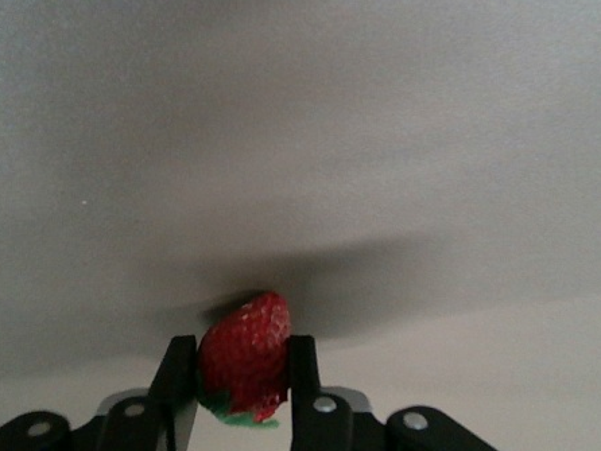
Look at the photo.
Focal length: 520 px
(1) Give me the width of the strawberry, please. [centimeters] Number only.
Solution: 2.5
